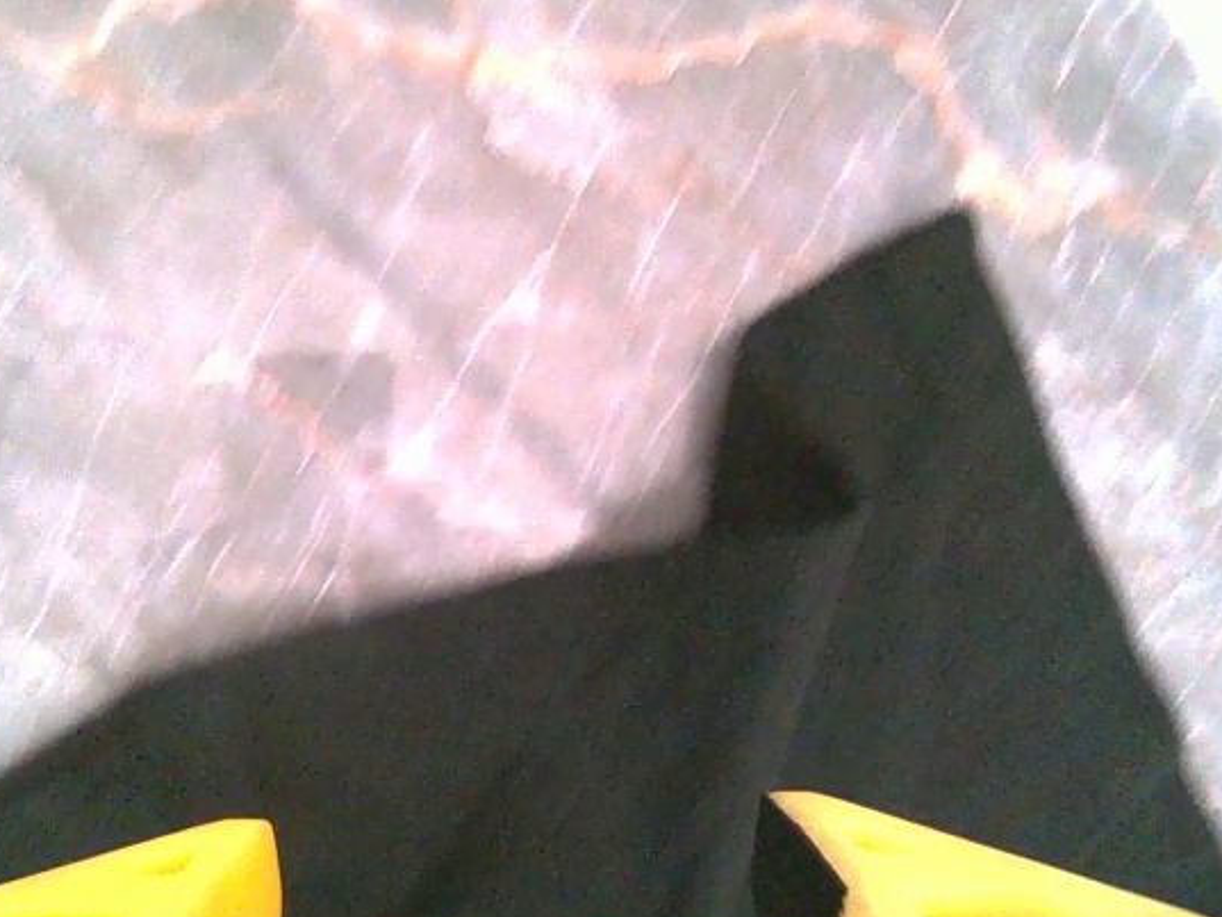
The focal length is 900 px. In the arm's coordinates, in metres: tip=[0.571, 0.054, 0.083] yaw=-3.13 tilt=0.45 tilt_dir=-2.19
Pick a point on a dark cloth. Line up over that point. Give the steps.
Dark cloth: at (506, 779)
Going straight down, the gripper lands at: (418, 678)
Offset right in the image ≈ 0.016 m
Offset up in the image ≈ -0.019 m
Image right, in the arm's axes = (cos(yaw), sin(yaw)) = (cos(-3.13), sin(-3.13)) = (-1.000, -0.012)
Image up, in the arm's axes = (-sin(yaw), cos(yaw)) = (0.012, -1.000)
Move = offset right × image right + offset up × image up = 0.016 × (-1.000, -0.012) + (-0.019) × (0.012, -1.000) = (-0.016, 0.019) m
Target = tip + move = (0.571, 0.054) + (-0.016, 0.019) = (0.555, 0.073) m
Length of the move = √((-0.016)² + 0.019²) = 0.025 m
Lined up already (within 0.02 m)? 0.025 ≥ 0.02, so no
